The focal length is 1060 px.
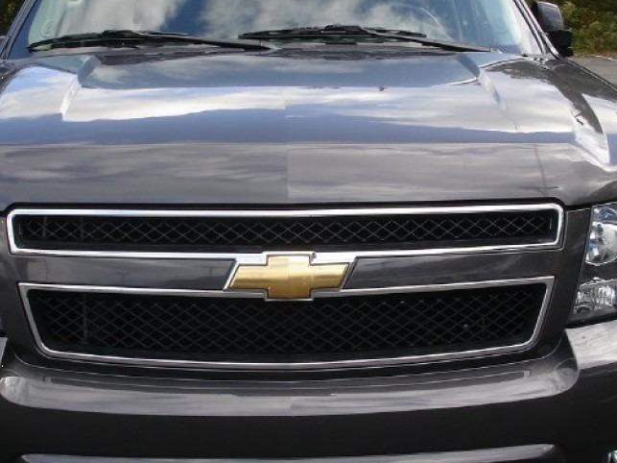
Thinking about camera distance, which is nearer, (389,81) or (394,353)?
(394,353)

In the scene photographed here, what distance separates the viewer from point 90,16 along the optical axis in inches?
147

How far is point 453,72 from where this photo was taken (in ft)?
10.2

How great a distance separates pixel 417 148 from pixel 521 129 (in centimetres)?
31

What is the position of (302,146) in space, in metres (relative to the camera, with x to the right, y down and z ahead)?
(-0.01, -0.19, 2.41)

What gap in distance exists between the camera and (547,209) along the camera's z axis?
240cm

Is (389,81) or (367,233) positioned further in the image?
(389,81)

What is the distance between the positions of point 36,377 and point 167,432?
1.11 feet

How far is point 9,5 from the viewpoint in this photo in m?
39.4

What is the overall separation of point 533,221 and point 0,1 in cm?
3982

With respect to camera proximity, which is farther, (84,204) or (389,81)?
(389,81)

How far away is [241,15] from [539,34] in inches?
41.9

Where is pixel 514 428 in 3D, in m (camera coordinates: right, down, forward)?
(0.45, 0.43, 2.30)

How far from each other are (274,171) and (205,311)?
0.35m

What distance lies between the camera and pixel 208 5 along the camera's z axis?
12.1ft

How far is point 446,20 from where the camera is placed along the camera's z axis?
3.74m

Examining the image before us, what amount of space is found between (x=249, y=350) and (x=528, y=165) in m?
0.76

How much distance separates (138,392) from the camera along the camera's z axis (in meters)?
2.29

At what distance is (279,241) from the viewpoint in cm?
232

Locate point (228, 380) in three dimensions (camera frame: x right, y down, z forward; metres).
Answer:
(-0.18, 0.33, 2.33)

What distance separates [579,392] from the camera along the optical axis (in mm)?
2356
